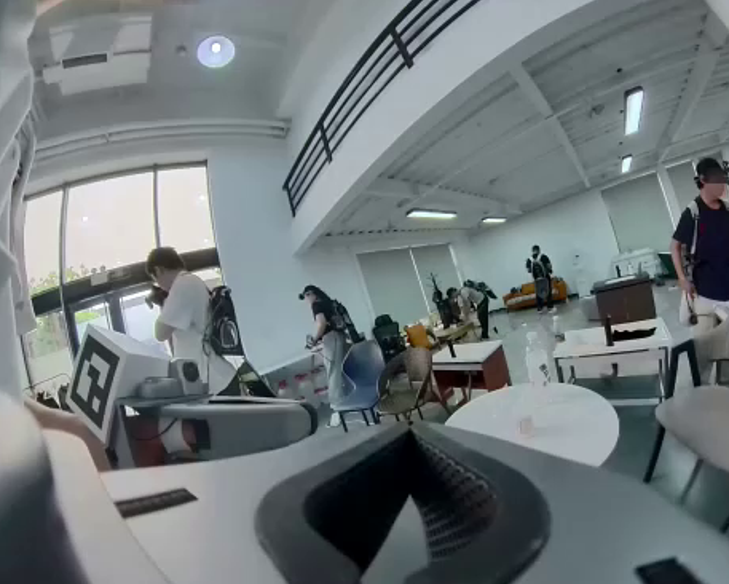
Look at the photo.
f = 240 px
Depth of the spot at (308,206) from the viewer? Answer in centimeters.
Approximately 347 centimeters.

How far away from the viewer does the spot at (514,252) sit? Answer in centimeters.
Approximately 574 centimeters.

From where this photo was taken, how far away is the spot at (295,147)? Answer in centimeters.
Approximately 418 centimeters.

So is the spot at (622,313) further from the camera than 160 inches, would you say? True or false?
False.

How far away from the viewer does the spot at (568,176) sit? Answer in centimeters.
Approximately 362 centimeters.

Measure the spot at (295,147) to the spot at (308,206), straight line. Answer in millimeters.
Approximately 1669 millimeters.

